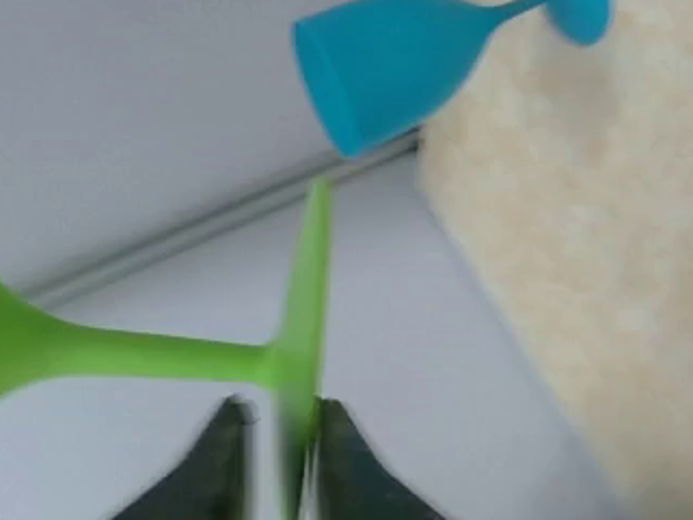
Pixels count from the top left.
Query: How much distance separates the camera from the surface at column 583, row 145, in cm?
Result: 58.5 cm
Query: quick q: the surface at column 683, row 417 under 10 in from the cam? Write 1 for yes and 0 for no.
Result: 0
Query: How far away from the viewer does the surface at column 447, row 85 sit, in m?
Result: 0.489 m
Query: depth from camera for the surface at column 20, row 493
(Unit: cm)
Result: 79.9 cm
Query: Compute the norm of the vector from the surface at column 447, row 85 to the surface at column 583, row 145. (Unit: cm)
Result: 14.2 cm
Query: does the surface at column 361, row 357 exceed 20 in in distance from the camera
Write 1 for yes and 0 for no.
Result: 1
